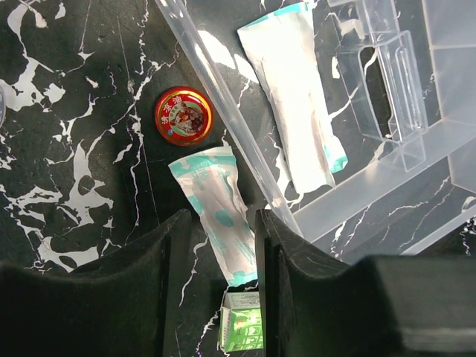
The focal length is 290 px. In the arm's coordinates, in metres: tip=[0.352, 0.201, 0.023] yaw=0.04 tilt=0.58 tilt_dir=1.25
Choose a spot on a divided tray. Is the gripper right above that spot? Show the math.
Divided tray: pixel (439, 74)
Where the gripper would land: (219, 208)
Gap right in the image ≈ 0.129 m
Gap up in the image ≈ 0.069 m
Image right, in the arm's axes = (cos(yaw), sin(yaw)) = (cos(0.04), sin(0.04)) = (0.999, 0.040)
Image up, in the arm's axes = (-sin(yaw), cos(yaw)) = (-0.040, 0.999)
Move = gap right × image right + gap up × image up = 0.129 × (0.999, 0.040) + 0.069 × (-0.040, 0.999) = (0.126, 0.074) m
Goal = tip + move = (0.352, 0.201) + (0.126, 0.074) = (0.478, 0.275) m
Distance to move = √(0.126² + 0.074²) = 0.146 m
Lined up (within 0.02 m)? 0.146 ≥ 0.02, so no
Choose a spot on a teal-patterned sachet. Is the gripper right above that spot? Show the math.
Teal-patterned sachet: pixel (216, 216)
Where the gripper would land: (219, 208)
Gap right in the image ≈ -0.001 m
Gap up in the image ≈ -0.004 m
Image right, in the arm's axes = (cos(yaw), sin(yaw)) = (cos(0.04), sin(0.04)) = (0.999, 0.040)
Image up, in the arm's axes = (-sin(yaw), cos(yaw)) = (-0.040, 0.999)
Move = gap right × image right + gap up × image up = -0.001 × (0.999, 0.040) + (-0.004) × (-0.040, 0.999) = (-0.001, -0.004) m
Goal = tip + move = (0.352, 0.201) + (-0.001, -0.004) = (0.351, 0.197) m
Distance to move = √((-0.001)² + (-0.004)²) = 0.004 m
Lined up (within 0.02 m)? 0.004 < 0.02, so yes
